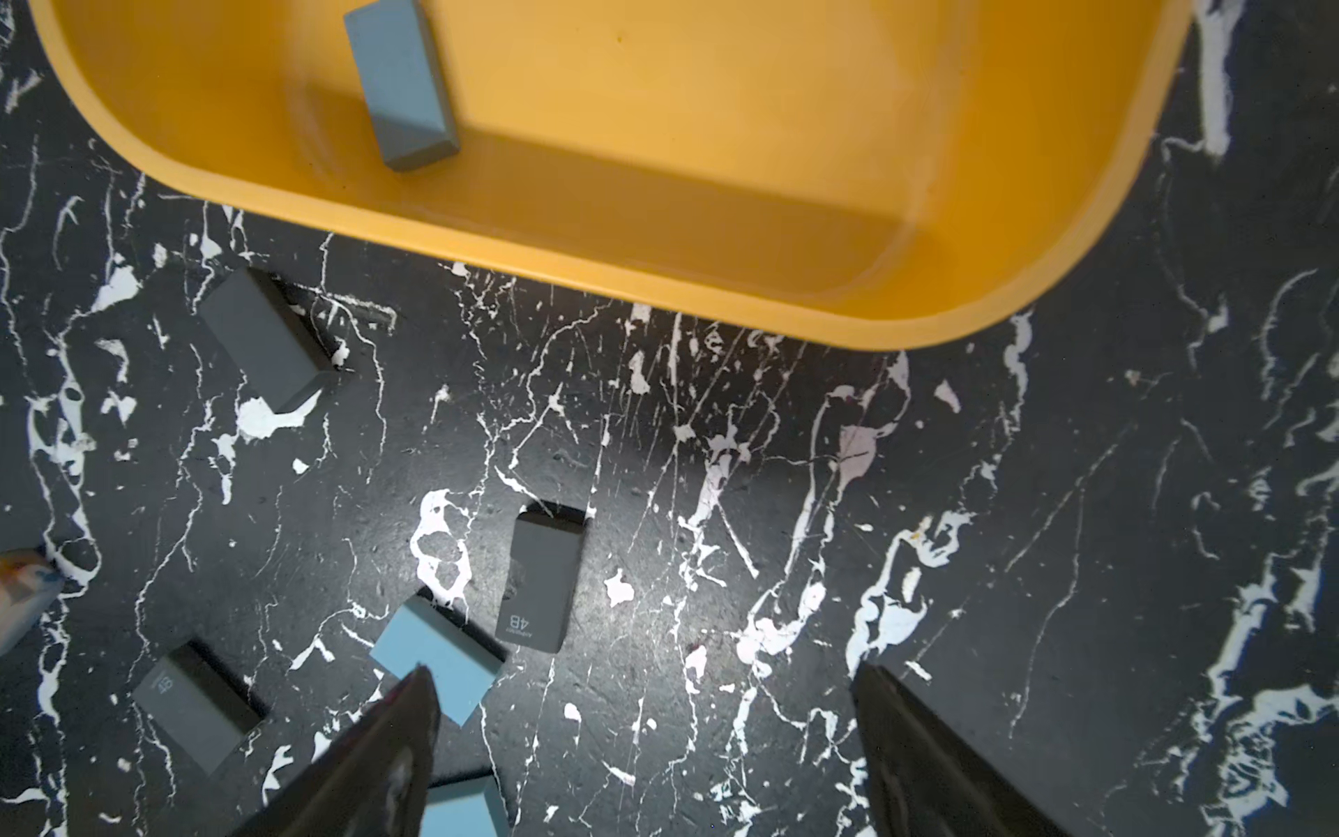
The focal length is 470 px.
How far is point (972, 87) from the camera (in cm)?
14.4
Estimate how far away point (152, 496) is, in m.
0.187
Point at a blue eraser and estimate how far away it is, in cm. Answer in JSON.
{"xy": [420, 637], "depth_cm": 17.4}
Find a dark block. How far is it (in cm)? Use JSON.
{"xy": [262, 335], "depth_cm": 16.7}
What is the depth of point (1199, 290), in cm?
15.3
